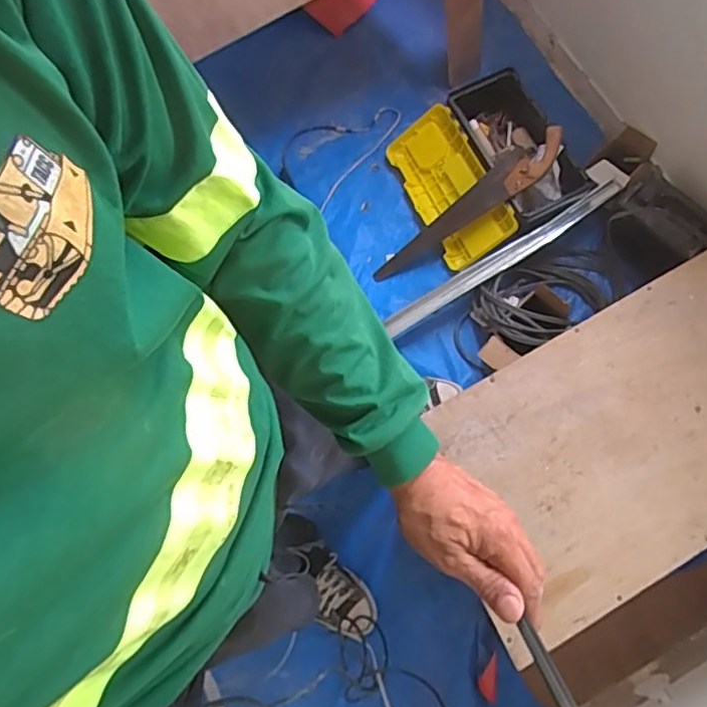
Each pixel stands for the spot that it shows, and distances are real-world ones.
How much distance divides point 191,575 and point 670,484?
762mm

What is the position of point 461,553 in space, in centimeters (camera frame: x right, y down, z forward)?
(8.7, 15.4, 47.0)

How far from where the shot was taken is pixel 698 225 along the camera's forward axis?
43.00 inches

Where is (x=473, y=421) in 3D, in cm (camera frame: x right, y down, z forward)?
(19.6, 10.7, 94.8)

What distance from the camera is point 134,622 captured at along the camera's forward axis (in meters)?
0.323

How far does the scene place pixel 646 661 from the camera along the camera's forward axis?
1.159 meters

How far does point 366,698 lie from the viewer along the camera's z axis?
1.155m

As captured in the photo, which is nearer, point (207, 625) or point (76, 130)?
point (76, 130)

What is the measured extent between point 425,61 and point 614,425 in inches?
46.97

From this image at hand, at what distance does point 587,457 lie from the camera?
35.29 inches

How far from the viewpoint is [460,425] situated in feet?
3.126

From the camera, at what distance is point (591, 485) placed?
2.910 ft

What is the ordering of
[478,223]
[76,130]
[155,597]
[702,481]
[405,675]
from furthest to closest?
1. [478,223]
2. [405,675]
3. [702,481]
4. [155,597]
5. [76,130]

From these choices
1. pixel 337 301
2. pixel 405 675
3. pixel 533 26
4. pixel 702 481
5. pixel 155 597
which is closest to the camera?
pixel 155 597

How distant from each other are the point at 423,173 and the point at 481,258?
303 millimetres

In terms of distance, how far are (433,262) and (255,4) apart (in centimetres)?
65.2

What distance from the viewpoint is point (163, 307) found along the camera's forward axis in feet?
1.063

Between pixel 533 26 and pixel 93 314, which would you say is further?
pixel 533 26

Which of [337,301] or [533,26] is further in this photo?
[533,26]

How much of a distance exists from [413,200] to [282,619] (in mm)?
1040

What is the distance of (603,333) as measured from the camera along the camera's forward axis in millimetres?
929

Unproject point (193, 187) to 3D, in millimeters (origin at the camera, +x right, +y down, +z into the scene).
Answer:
(-87, -94, 347)

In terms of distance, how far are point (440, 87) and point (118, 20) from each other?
1.463 metres
